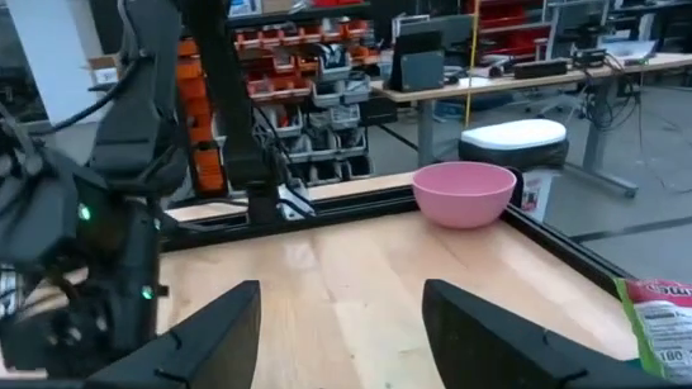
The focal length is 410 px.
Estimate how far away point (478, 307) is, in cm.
8.6
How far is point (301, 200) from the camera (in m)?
0.691
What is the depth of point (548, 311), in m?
0.443
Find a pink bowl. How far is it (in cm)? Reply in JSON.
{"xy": [478, 199], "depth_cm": 56.9}
